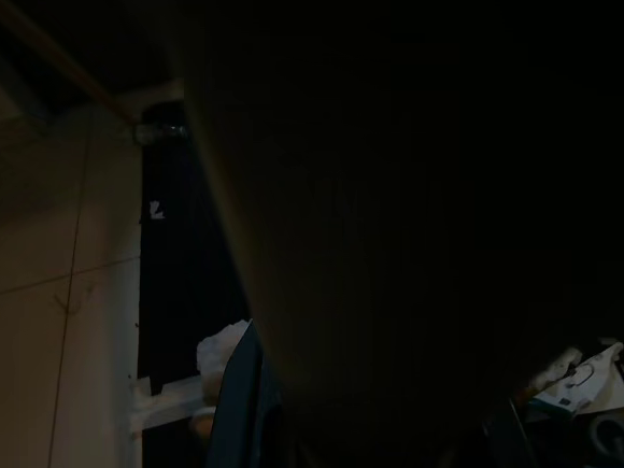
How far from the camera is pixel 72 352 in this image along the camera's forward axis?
2.998ft

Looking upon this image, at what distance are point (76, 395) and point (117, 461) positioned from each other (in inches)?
6.57

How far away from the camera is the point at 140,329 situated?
35.71 inches

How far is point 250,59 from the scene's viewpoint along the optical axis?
0.128 feet

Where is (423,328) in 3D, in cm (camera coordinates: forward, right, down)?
(4.8, 1.2, 1.1)

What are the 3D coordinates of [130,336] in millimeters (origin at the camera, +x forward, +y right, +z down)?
(909, -379, 213)

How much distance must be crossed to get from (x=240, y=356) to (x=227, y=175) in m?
0.048

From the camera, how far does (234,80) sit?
0.131 ft

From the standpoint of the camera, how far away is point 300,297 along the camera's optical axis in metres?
0.050

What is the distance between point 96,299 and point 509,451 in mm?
1047

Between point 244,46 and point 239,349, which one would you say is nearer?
point 244,46

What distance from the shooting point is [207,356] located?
768 millimetres

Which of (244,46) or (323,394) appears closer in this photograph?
(244,46)

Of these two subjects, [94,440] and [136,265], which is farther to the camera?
[136,265]

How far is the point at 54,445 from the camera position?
819 millimetres

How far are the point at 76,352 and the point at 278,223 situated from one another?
1.026 m

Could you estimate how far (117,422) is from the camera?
2.686 ft

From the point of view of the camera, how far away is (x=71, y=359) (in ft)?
2.971

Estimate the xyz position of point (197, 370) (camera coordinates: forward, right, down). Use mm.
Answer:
(841, -222, 264)

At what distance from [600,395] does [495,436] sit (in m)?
0.803

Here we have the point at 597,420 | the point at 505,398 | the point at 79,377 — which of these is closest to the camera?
the point at 505,398

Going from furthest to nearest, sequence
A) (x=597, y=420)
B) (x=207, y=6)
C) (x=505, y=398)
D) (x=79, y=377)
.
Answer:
(x=79, y=377)
(x=597, y=420)
(x=505, y=398)
(x=207, y=6)
